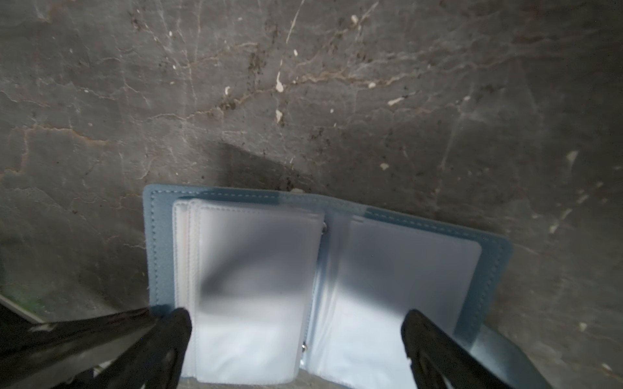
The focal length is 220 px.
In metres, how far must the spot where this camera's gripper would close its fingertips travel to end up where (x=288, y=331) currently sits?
0.02

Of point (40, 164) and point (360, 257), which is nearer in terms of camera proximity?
point (360, 257)

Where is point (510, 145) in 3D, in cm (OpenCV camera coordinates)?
(8.4, -1.8, 8.6)

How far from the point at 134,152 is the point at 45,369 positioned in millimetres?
103

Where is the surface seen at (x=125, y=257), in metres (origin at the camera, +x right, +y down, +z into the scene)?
(-0.126, 0.043, 0.160)

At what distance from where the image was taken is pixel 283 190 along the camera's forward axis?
11.5 centimetres

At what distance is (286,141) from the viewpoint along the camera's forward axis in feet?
0.36

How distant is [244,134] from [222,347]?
103mm

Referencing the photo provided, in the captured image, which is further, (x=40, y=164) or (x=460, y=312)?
(x=40, y=164)

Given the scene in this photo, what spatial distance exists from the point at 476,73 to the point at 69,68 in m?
0.22

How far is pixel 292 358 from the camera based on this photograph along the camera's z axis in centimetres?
11.4

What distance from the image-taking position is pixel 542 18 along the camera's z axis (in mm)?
76

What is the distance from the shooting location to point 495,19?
79 mm

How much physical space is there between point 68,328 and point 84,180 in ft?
0.32

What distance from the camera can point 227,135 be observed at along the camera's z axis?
0.12 metres

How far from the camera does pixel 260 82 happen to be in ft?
0.35

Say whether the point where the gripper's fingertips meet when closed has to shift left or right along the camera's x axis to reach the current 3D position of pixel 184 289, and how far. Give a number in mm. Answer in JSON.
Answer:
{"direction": "left", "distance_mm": 53}

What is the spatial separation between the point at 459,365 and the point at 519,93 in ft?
0.30

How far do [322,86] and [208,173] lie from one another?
7.6 centimetres

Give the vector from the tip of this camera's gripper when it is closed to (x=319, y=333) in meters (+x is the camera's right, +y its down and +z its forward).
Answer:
(0.012, 0.018, 0.022)

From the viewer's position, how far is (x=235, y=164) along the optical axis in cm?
12.0

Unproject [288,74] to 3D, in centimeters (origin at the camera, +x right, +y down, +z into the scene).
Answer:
(-0.5, -5.3, 10.2)

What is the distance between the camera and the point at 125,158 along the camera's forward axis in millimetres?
140

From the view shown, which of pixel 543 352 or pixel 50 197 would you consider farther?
pixel 50 197

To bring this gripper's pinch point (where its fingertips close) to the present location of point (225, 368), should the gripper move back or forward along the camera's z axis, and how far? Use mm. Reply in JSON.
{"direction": "forward", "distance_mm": 20}
